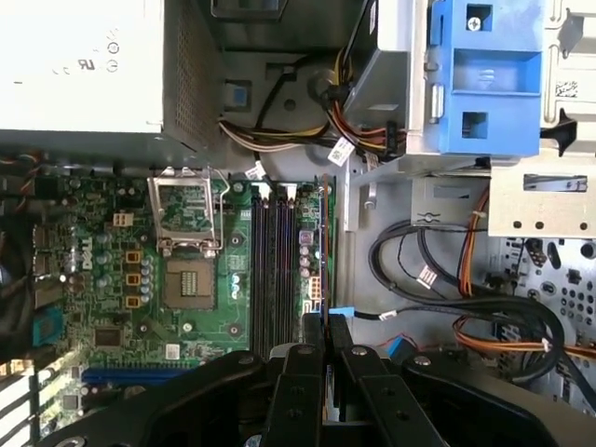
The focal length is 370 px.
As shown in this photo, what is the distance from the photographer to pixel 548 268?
0.267 meters

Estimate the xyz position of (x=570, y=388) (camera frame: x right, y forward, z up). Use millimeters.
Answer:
(179, 240, -106)

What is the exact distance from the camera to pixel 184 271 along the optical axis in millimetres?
303

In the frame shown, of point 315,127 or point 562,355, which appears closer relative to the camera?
point 562,355

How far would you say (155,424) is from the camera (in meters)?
0.080

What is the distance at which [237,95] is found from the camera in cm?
30.7

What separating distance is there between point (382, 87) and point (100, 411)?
0.639 feet

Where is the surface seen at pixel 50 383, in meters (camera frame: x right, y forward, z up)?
(-0.208, 0.306, -0.130)

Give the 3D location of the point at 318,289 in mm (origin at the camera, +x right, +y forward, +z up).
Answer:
(15, 298, -49)

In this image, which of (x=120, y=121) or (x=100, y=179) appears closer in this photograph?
(x=120, y=121)

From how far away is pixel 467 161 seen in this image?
0.167m

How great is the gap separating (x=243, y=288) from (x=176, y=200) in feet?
0.297

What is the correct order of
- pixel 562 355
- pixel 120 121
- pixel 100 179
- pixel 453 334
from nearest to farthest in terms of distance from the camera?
1. pixel 120 121
2. pixel 562 355
3. pixel 100 179
4. pixel 453 334

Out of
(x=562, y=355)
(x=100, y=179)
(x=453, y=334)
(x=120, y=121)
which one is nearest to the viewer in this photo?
(x=120, y=121)

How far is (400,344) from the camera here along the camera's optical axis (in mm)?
285

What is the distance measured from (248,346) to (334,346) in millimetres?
197

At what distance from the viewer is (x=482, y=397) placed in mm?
91

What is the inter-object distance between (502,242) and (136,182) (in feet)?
1.040

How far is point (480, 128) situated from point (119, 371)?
316 millimetres

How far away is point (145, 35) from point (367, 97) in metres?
0.128

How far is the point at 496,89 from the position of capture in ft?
0.510

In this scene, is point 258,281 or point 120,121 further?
point 258,281

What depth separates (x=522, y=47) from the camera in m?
0.149
